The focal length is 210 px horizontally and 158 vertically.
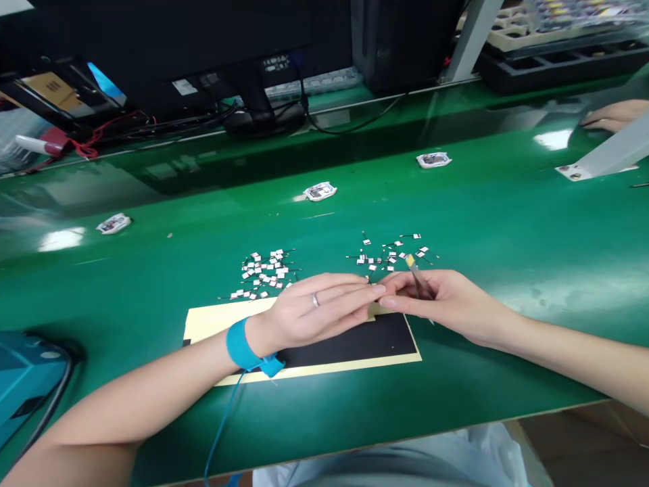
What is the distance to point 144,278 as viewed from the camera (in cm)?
31.9

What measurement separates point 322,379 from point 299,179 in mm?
384

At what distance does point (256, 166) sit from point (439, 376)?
2.382ft

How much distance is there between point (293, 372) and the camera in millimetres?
220

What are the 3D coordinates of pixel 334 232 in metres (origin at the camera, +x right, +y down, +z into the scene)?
(0.016, -0.021, 0.311)

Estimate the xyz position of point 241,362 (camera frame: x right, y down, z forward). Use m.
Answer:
(-0.074, 0.142, 0.187)

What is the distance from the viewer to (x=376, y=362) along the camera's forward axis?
8.27 inches

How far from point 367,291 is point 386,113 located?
1.646 feet

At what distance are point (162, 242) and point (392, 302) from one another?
0.381 meters

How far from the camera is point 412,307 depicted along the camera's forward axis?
165 mm

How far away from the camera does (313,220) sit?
331 mm

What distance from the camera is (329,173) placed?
1.262 feet

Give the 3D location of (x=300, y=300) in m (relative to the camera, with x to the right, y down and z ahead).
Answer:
(-0.018, 0.057, 0.159)

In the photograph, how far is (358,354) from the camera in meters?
0.218

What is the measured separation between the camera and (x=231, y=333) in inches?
7.80

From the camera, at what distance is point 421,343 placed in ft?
0.707
